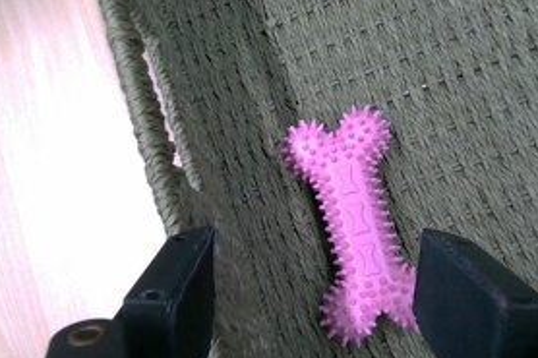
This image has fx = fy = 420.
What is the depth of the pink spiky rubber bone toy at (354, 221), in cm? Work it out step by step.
True size ≈ 9.5 cm
Opposite edges: (334, 130), (377, 319)
Size in the image = √((377 - 334)² + (319 - 130)²) = 194 px
Distance = focal length · true size / size in the image = 420 · 9.5 / 194 = 20.6 cm
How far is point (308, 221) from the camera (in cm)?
23.6
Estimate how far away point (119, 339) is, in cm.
6.5
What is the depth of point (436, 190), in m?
0.230
